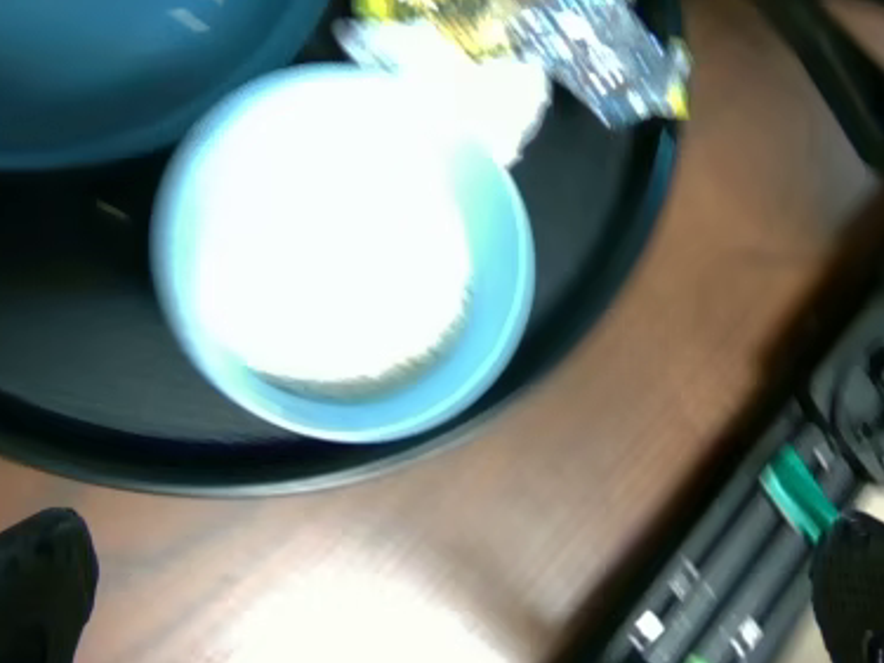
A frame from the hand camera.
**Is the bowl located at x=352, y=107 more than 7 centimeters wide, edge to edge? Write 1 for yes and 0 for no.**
1

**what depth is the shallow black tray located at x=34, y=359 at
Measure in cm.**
It's 25.1 centimeters away.

